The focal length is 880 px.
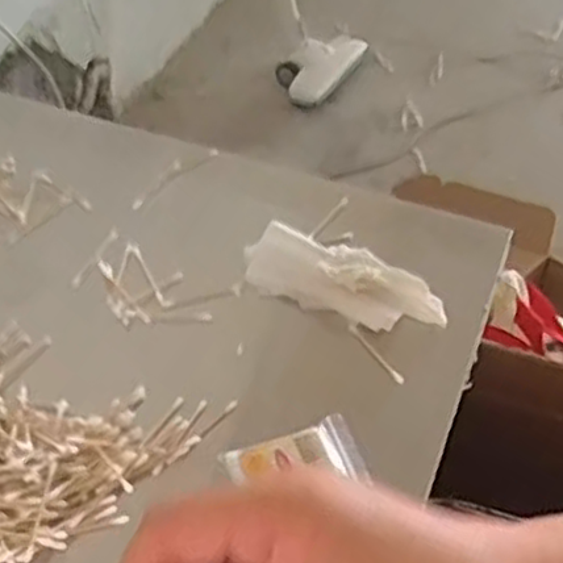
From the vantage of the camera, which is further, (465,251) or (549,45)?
(549,45)

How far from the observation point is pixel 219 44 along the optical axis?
174.1 cm

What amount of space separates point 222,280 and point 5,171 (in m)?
0.26

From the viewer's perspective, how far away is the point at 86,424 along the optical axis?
2.137 ft

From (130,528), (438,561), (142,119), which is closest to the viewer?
(438,561)

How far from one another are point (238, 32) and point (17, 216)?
1.00 metres

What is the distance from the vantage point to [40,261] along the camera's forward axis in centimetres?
77.5

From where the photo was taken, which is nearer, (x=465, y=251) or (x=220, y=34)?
(x=465, y=251)

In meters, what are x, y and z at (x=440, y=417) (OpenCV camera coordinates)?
(0.126, 0.108, 0.693)

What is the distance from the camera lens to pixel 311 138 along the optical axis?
5.355 ft

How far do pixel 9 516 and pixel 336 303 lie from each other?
0.30m

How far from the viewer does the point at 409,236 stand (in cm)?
81.3

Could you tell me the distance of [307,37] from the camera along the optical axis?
166.2cm

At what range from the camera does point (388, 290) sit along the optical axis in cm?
73.8

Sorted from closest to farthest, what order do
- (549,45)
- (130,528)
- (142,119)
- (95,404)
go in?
(130,528) → (95,404) → (142,119) → (549,45)

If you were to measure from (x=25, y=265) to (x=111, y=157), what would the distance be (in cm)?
16.0

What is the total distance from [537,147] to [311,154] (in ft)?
1.34

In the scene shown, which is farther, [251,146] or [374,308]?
[251,146]

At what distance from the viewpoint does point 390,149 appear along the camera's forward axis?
158.5 cm

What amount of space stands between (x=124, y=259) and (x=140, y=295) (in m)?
0.04

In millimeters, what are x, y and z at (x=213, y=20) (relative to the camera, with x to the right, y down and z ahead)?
(-130, -504, 1713)

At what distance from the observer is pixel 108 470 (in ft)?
2.09

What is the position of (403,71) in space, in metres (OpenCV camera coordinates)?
(0.236, -0.407, 1.695)
